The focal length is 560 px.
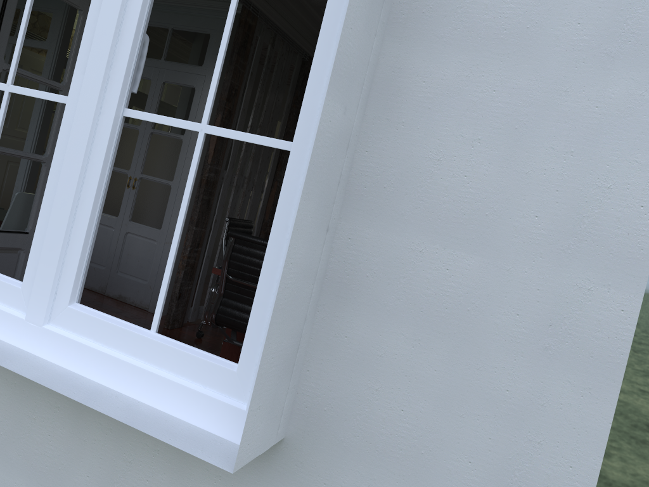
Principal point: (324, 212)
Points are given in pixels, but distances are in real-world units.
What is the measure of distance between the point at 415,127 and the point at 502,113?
0.21 m

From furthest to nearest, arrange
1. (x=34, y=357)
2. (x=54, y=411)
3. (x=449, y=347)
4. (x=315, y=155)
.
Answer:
(x=54, y=411) → (x=34, y=357) → (x=449, y=347) → (x=315, y=155)

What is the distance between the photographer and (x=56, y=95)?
1.67 m

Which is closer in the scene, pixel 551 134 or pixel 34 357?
pixel 551 134

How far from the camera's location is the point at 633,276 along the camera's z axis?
119cm

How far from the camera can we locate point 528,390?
4.06 ft

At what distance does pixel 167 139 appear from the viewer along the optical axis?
5.15 metres

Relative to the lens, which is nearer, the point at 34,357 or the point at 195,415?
the point at 195,415

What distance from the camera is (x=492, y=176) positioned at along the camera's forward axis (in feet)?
4.28

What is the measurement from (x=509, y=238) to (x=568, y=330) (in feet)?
0.77

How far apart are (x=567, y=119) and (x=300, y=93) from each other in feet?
15.6

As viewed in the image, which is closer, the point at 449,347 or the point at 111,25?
the point at 449,347

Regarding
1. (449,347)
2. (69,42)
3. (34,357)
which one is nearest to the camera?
(449,347)

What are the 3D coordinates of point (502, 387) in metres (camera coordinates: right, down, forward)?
(0.40, 0.39, 1.26)

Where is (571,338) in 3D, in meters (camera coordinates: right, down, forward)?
(0.54, 0.27, 1.22)

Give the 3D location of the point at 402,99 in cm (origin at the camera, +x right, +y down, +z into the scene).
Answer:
(19, -28, 140)

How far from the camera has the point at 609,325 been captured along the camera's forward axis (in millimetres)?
1193

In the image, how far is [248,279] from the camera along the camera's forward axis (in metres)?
3.32

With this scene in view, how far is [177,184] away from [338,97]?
4.04m

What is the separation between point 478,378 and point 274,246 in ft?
1.85

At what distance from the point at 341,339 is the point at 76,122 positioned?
3.13 feet

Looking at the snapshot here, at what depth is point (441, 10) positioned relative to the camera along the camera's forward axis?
4.52 ft

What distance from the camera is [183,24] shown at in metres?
5.16
